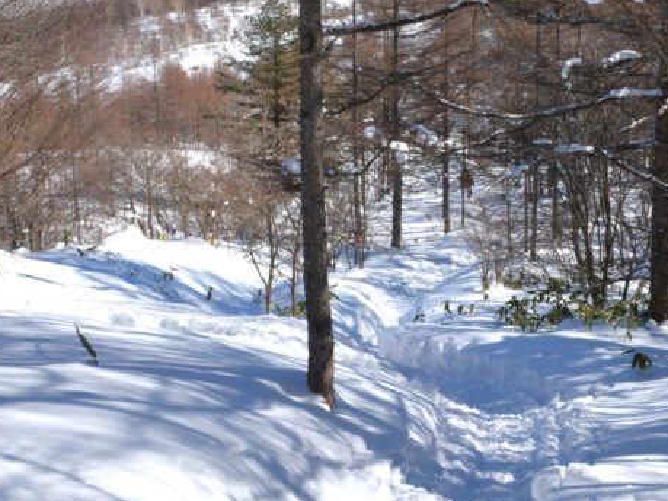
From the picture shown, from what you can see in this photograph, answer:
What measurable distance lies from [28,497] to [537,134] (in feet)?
31.8

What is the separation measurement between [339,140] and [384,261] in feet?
62.2

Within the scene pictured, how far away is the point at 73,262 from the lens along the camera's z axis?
47.6 ft

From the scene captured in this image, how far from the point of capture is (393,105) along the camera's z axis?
768 cm

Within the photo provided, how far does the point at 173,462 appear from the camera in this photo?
12.9 ft

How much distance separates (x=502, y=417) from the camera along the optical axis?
7220mm

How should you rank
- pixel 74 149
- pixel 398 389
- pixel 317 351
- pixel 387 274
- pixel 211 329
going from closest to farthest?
pixel 317 351, pixel 398 389, pixel 211 329, pixel 74 149, pixel 387 274

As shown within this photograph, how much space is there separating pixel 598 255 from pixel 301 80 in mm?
12006

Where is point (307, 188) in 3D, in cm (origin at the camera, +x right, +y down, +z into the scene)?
(-16, -43, 536)

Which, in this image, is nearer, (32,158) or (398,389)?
(398,389)

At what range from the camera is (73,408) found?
168 inches

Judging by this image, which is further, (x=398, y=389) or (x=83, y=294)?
(x=83, y=294)

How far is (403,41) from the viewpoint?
23894 mm

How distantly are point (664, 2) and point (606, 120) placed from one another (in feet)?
19.3

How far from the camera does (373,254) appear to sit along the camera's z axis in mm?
27413

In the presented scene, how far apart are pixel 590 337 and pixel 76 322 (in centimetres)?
568

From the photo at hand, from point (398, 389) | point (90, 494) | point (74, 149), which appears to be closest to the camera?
point (90, 494)

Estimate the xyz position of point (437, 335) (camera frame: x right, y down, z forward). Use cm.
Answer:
(149, 119, 1086)

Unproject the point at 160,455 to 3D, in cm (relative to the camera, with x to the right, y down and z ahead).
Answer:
(-80, 97, 396)

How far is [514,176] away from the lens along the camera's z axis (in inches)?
343

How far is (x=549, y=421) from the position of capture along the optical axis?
6602mm

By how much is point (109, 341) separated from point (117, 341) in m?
0.06

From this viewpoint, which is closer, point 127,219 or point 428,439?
point 428,439
